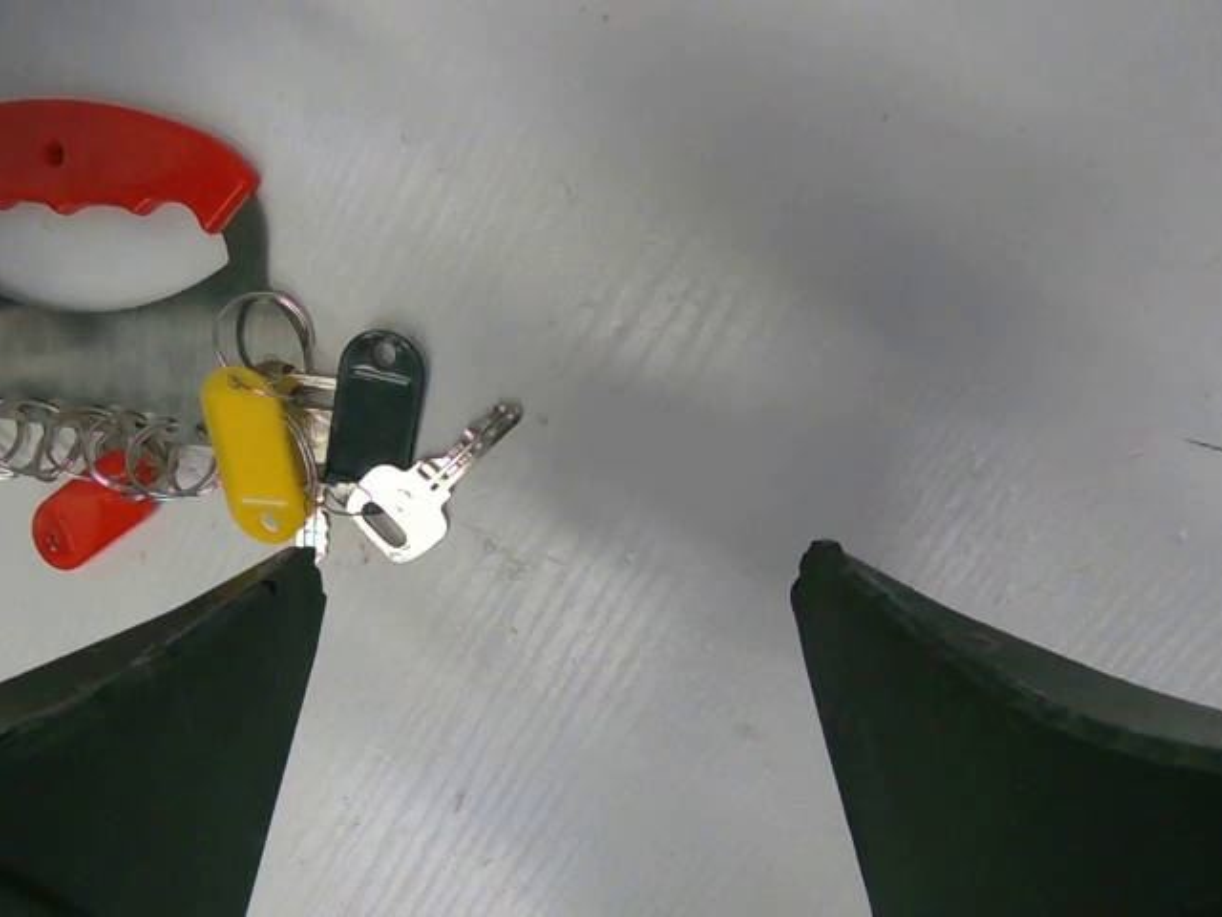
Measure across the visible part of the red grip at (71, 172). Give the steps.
Actual size ≈ 2.9 cm
Edge pixels: (69, 212), (76, 101)
Size in pixels = √((76 − 69)² + (212 − 101)²) = 111 px
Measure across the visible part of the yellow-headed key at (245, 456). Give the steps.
Actual size ≈ 2.1 cm
Edge pixels: (218, 465), (293, 442)
Size in pixels = √((293 − 218)² + (465 − 442)²) = 78 px
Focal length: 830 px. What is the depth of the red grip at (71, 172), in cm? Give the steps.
Distance = focal length × actual size / size in pixels = 830 × 2.9 / 111 = 21.7 cm
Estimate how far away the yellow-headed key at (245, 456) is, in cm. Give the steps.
Distance = focal length × actual size / size in pixels = 830 × 2.1 / 78 = 22.3 cm
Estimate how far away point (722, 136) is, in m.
0.186
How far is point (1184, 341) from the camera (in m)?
0.170
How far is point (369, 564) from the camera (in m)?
0.226
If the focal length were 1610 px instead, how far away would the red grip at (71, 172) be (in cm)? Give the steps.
Distance = focal length × actual size / size in pixels = 1610 × 2.9 / 111 = 42.1 cm
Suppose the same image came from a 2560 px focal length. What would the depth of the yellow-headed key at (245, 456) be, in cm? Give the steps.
Distance = focal length × actual size / size in pixels = 2560 × 2.1 / 78 = 68.9 cm
